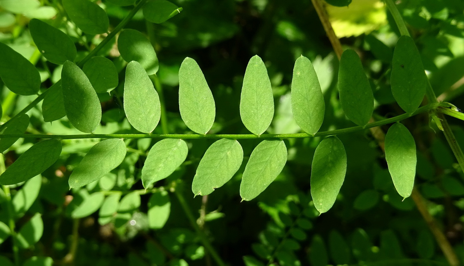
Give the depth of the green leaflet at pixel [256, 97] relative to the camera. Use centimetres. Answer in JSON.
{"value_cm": 16.6}

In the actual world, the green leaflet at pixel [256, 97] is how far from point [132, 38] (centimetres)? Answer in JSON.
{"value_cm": 5.3}

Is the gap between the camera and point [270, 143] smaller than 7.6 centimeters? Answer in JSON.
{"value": false}

